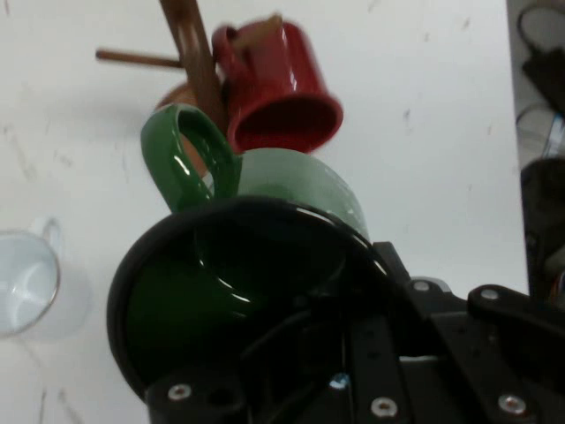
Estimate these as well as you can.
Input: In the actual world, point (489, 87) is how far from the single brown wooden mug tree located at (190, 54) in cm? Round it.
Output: 32 cm.
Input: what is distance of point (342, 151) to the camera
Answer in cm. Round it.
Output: 53 cm.
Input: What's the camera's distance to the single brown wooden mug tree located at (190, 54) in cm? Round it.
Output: 38 cm.
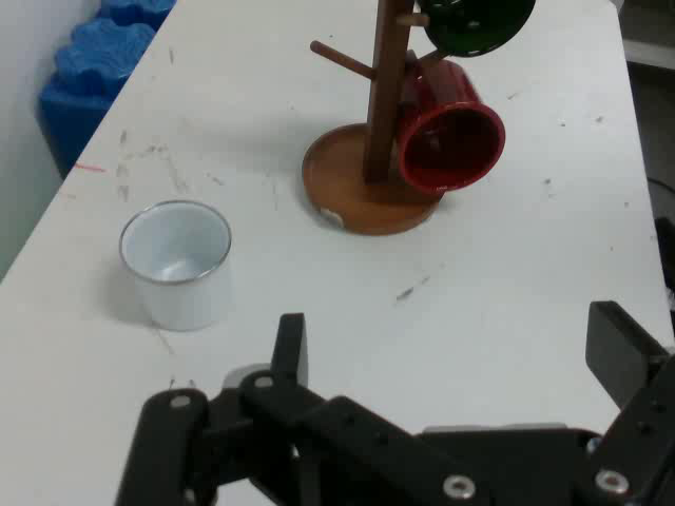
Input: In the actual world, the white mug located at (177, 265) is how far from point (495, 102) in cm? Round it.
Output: 42 cm.
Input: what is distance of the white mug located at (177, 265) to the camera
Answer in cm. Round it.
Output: 57 cm.
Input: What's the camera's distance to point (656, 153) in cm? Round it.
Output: 150 cm.
